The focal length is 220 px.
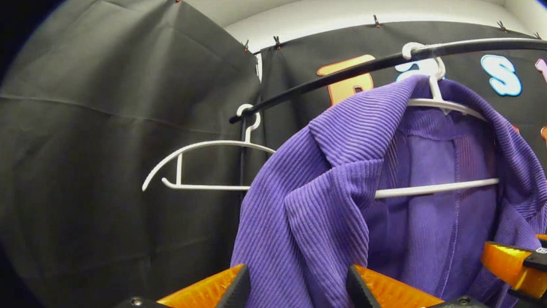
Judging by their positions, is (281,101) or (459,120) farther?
(281,101)

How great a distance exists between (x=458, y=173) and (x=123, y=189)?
0.589 m

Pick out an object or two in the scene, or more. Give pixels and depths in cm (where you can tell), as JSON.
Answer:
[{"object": "empty white hanger", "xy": [195, 166]}, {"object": "black rail", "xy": [342, 74], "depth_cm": 26.0}, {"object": "purple ribbed garment", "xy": [308, 218], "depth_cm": 12.7}]

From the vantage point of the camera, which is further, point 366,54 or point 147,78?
point 366,54

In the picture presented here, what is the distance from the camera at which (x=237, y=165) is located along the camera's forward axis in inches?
30.09

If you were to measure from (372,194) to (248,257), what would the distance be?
0.103 m

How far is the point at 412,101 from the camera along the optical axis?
16.4 centimetres

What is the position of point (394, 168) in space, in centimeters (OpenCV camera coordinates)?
(11.1, 1.4, 17.3)

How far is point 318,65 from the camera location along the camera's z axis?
0.868 metres

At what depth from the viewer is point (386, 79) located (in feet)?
2.301

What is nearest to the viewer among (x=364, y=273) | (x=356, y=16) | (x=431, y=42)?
(x=364, y=273)

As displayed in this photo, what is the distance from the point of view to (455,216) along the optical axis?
0.147 metres

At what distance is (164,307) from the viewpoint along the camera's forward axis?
0.064 m

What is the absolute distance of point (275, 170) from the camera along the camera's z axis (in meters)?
0.153

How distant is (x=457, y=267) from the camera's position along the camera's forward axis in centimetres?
13.4

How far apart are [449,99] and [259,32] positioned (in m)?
2.038

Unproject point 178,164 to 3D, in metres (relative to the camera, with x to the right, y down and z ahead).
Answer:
(-0.153, 0.016, 0.317)

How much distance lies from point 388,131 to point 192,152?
0.564m
